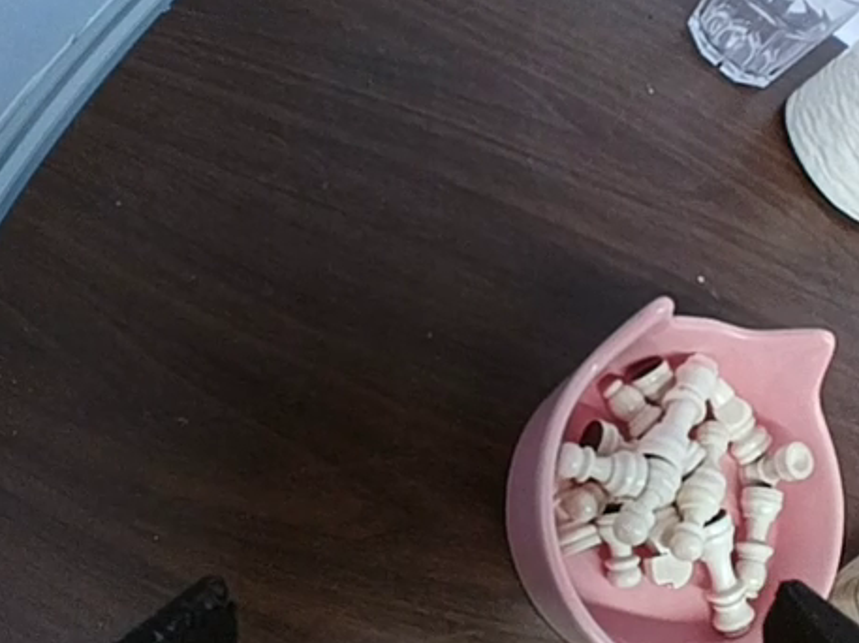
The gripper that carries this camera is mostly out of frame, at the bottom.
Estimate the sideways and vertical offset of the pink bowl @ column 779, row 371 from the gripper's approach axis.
The gripper should go 10.4 cm right and 3.0 cm down.
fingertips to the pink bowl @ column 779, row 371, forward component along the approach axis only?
About 12.8 cm.
